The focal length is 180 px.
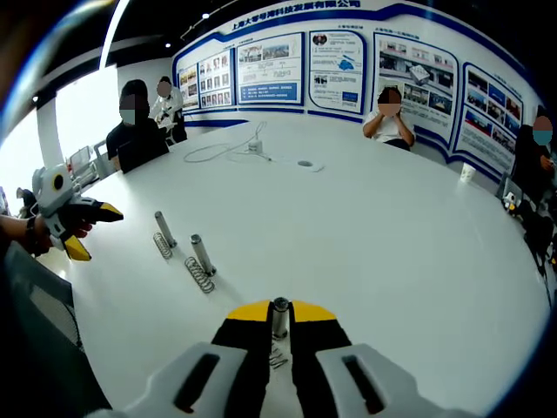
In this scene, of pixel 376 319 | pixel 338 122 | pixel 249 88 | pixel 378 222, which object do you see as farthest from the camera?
pixel 249 88

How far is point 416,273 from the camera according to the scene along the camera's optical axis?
0.620 ft

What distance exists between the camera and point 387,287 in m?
0.179

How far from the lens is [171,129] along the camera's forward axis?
6.104ft

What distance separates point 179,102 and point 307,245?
102.36 inches

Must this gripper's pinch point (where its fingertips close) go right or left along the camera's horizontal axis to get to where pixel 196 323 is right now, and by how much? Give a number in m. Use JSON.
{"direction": "left", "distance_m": 0.090}

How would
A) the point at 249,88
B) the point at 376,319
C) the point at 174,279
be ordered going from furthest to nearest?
1. the point at 249,88
2. the point at 174,279
3. the point at 376,319

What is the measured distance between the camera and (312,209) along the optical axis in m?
0.305

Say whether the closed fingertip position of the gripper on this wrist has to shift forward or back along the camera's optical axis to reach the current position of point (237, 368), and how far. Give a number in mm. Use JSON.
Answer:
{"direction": "back", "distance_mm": 81}

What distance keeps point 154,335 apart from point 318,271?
0.203 metres

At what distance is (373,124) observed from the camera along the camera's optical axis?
1.270 meters

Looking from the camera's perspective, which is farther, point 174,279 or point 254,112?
point 254,112

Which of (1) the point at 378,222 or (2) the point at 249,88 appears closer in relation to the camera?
(1) the point at 378,222

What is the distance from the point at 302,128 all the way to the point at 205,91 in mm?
3080

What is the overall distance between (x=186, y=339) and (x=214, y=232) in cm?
15.8

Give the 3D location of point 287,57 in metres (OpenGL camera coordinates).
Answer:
(0.076, 1.980, -1.678)

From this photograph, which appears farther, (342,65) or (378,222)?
(342,65)

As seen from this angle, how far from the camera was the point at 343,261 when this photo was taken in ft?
0.707

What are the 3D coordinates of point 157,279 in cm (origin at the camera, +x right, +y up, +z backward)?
(-15.8, -8.1, -18.4)

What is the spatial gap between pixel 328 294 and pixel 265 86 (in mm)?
2694

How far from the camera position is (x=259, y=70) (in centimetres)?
197.5

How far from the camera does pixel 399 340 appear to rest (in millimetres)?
124

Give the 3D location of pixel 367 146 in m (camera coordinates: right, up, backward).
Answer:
(0.363, 0.288, -0.675)

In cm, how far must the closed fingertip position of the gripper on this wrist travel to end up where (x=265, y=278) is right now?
7.6

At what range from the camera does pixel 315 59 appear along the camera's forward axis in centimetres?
153.3

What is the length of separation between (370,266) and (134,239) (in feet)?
1.194

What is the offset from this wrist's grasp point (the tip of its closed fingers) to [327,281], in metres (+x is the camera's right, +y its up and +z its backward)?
(0.048, -0.013, -0.067)
